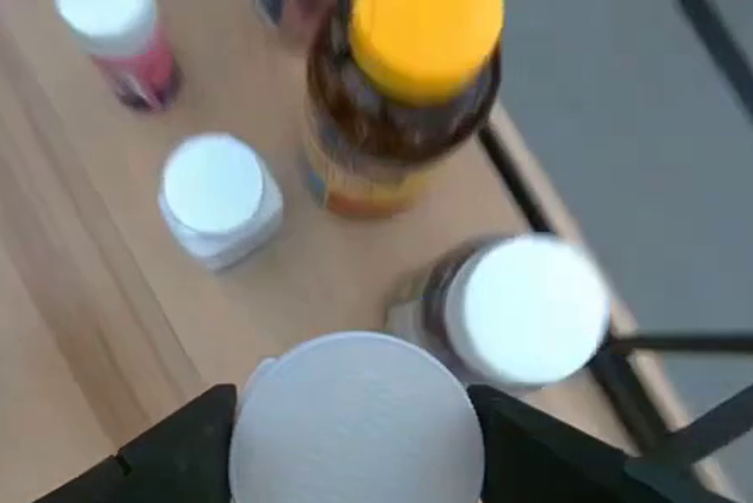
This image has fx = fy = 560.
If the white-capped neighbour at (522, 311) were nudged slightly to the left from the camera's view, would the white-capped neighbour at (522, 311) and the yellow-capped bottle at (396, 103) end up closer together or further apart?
closer together
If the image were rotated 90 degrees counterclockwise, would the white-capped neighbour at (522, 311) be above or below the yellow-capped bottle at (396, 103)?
above
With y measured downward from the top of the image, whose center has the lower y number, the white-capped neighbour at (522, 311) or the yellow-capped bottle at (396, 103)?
the yellow-capped bottle
